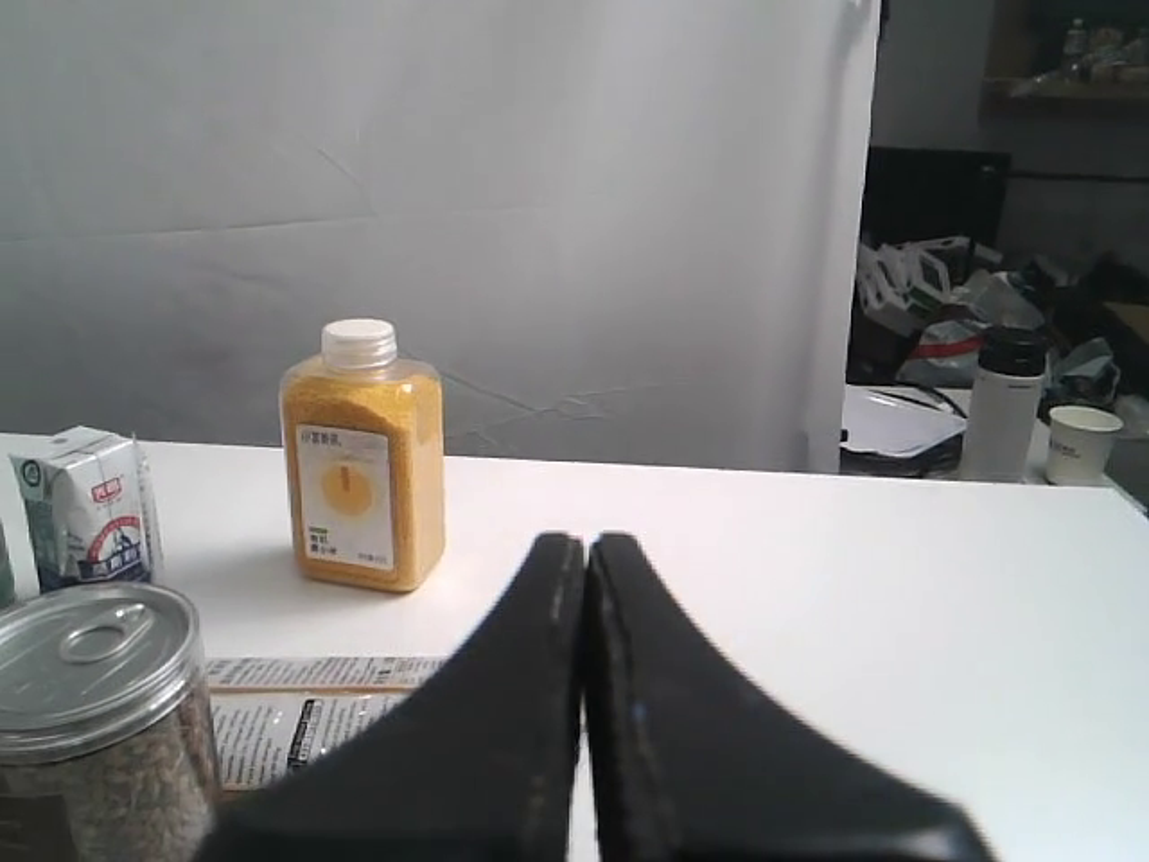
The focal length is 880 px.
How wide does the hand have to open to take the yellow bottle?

approx. 9.1 cm

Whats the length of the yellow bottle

approx. 16.0 cm

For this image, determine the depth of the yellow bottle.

approx. 49.9 cm

